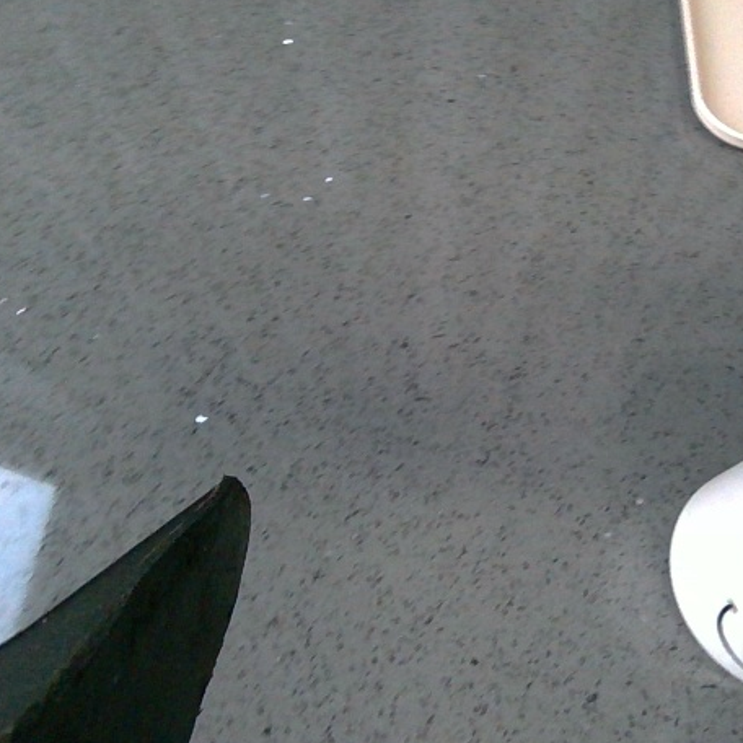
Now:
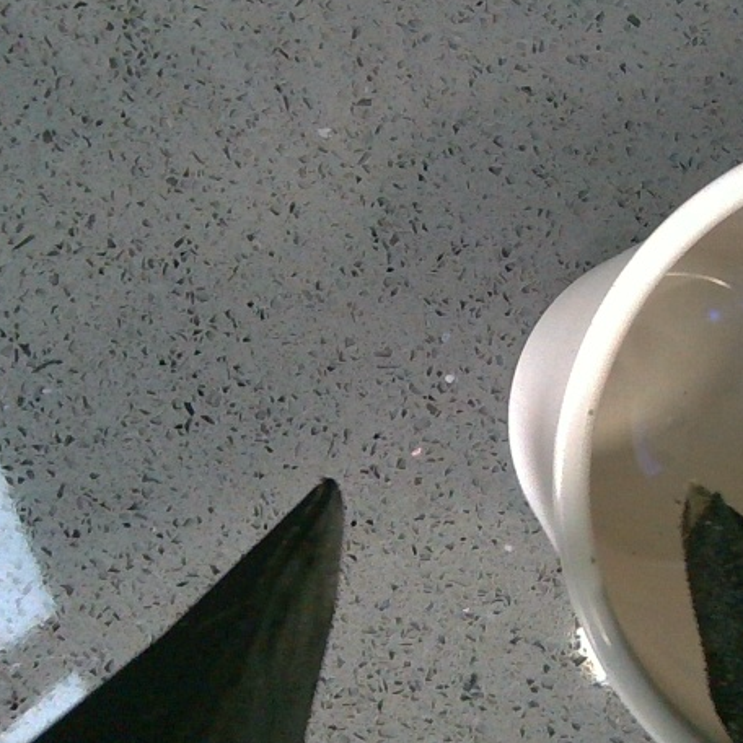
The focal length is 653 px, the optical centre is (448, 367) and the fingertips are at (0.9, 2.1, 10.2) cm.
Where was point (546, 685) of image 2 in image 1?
[641, 725]
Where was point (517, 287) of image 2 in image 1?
[695, 467]
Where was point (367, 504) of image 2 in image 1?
[568, 551]
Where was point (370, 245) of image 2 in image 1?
[619, 411]
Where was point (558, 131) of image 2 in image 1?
[742, 394]
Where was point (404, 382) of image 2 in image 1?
[614, 491]
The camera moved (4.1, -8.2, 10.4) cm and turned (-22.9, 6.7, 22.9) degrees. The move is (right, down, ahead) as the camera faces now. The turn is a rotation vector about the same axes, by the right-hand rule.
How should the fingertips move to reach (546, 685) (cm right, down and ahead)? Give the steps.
In image 1: (641, 725)
Lens distortion: small
With the camera's turn undone = (641, 725) rotated by (22.9, -6.7, -22.9) degrees = (606, 361)
Parallax in y = 361 - 685 = -324 px
Pixels from centre = 361 - 367 = -6 px
Depth = (focal length * move down - pixels from centre * move ahead) / parallax = (653 * (-8.2) - (-6) * 10.4) / (-324) = (-5354.6 - (-62.4)) / (-324) = -5292.2 / (-324) = 16.3 cm
Right of the camera = (x - centre x) * depth / focal length = (546 - 448) * 16.3 / 653 = 2.4 cm
Down from the camera = (y - centre y) * depth / focal length = (685 - 367) * 16.3 / 653 = 7.9 cm
From the fingertips = (right, down, depth) - fingertips = (2.4, 7.9, 16.3) - (0.9, 2.1, 10.2) = (1.5, 5.8, 6.1) cm
Would the fingertips close on that exact spot? no
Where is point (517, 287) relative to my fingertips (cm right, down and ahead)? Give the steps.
In image 1: (695, 467)
Lens distortion: small
With the camera's turn undone = (695, 467) rotated by (22.9, -6.7, -22.9) degrees = (588, 118)
Parallax in y = 118 - 287 = -169 px
Pixels from centre = 118 - 367 = -249 px
Depth = (focal length * move down - pixels from centre * move ahead) / parallax = (653 * (-8.2) - (-249) * 10.4) / (-169) = (-5354.6 - (-2589.6)) / (-169) = -2765 / (-169) = 16.4 cm
Right of the camera = (x - centre x) * depth / focal length = (517 - 448) * 16.4 / 653 = 1.7 cm
Down from the camera = (y - centre y) * depth / focal length = (287 - 367) * 16.4 / 653 = -2.0 cm
From the fingertips = (right, down, depth) - fingertips = (1.7, -2.0, 16.4) - (0.9, 2.1, 10.2) = (0.8, -4.1, 6.2) cm
Would the fingertips close on that exact spot? no
